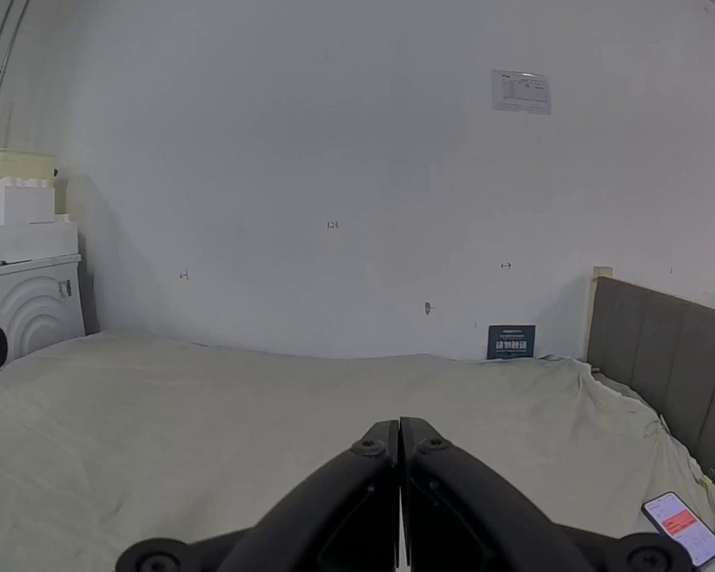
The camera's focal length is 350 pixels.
I want to know how far the surface at (498, 446) is from the camera. Answer in mm. No need to be exact. Around 622 millimeters
I want to know how far the surface at (220, 506) is from the camera. Answer in mm. No need to be exact. Around 482 millimeters
I want to know how far the surface at (572, 512) is from the camera. Answer in mm. No need to be exact. Around 404 millimeters
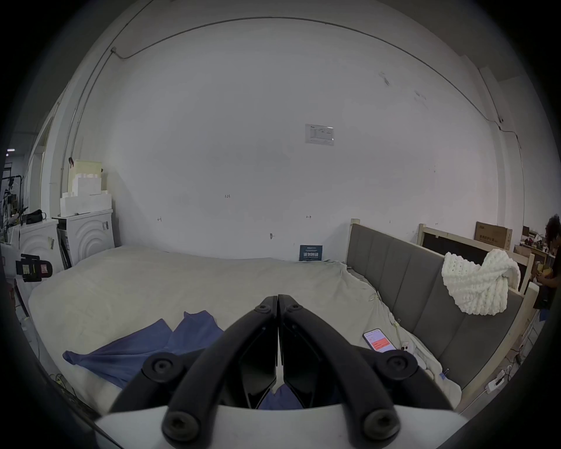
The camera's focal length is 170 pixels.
I want to know how far the surface at (163, 219) is from the camera. Answer in mm. No need to be exact. Around 1184 millimeters
I want to know how far the surface at (221, 116) is from the camera. Answer in mm. No need to be exact. Around 1073 millimeters
I want to know how far the surface at (181, 308) is from the camera. Answer in mm. No need to be exact. Around 544 millimeters
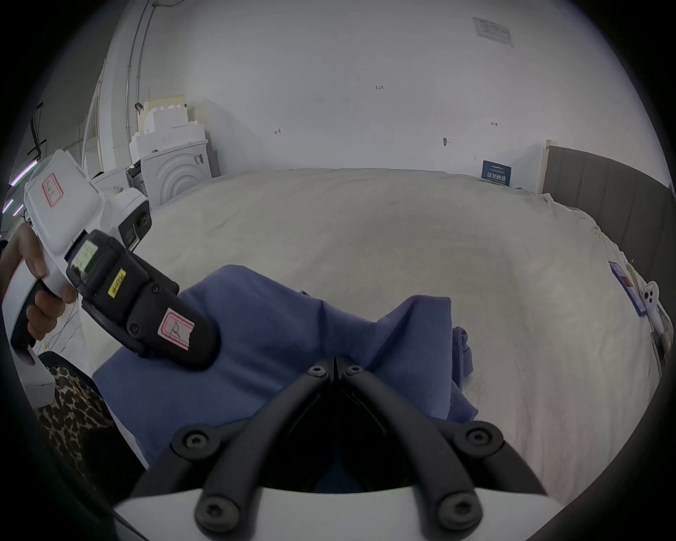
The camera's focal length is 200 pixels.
I want to know how far the surface at (382, 207) is from the camera. Answer in mm. No need to be exact. Around 352 millimeters
I want to know how far the surface at (349, 219) is from the camera. Answer in mm. No need to be exact. Around 316 millimeters
I want to know how far the surface at (377, 308) is from the camera. Answer in mm. No need to be exact. Around 167 millimeters
